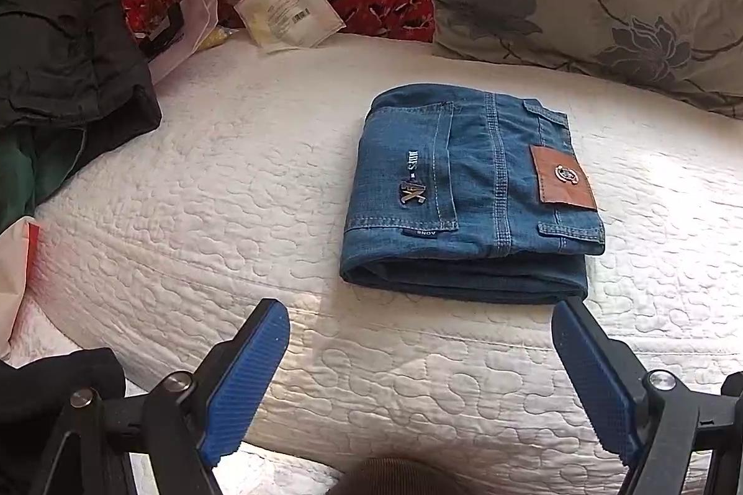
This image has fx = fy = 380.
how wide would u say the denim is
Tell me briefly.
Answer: Around 20.1 cm across.
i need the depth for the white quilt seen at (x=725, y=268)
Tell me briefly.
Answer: It's about 30.0 cm away.
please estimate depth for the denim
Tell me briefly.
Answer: 26.3 cm.
